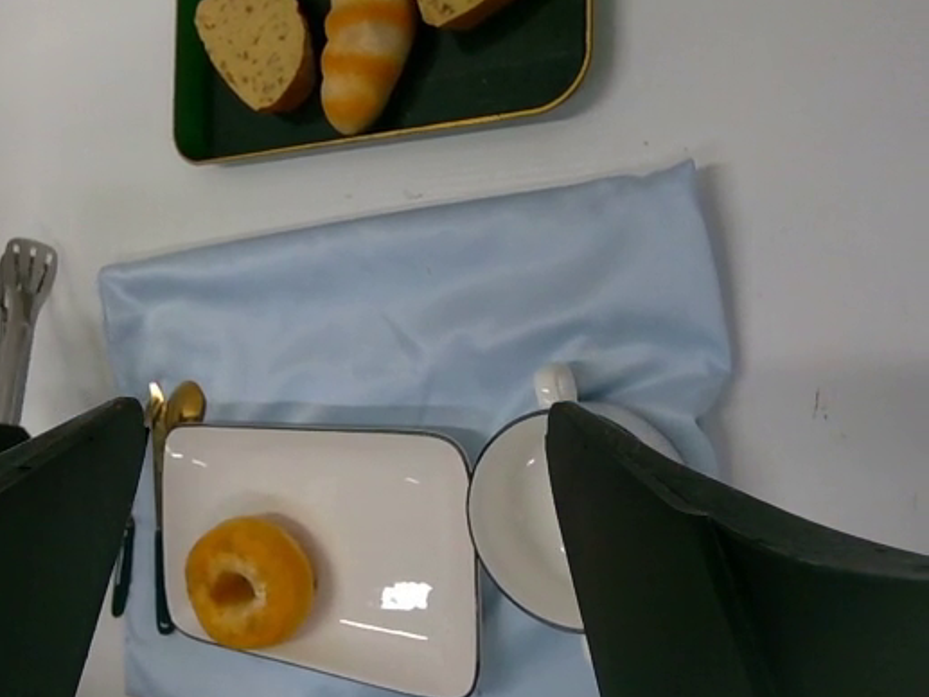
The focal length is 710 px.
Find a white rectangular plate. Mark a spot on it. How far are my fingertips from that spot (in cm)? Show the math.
Where the fingertips would meet: pixel (342, 414), depth ≈ 14.9 cm
White rectangular plate: pixel (372, 500), depth ≈ 43.8 cm
Forward = object depth - fingertip depth = 43.8 - 14.9 = 28.9 cm
Right of the fingertips ≈ 0.8 cm
Down from the fingertips ≈ 9.1 cm
Total distance = sqrt(forward^2 + right^2 + down^2) = sqrt(28.9^2 + 0.8^2 + 9.1^2) = 30.3 cm
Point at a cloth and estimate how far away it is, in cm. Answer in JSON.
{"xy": [419, 318], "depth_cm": 43.5}
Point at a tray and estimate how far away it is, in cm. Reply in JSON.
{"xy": [516, 67], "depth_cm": 40.5}
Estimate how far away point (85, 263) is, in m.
0.624
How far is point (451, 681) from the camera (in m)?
0.399
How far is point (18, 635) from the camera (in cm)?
10.0
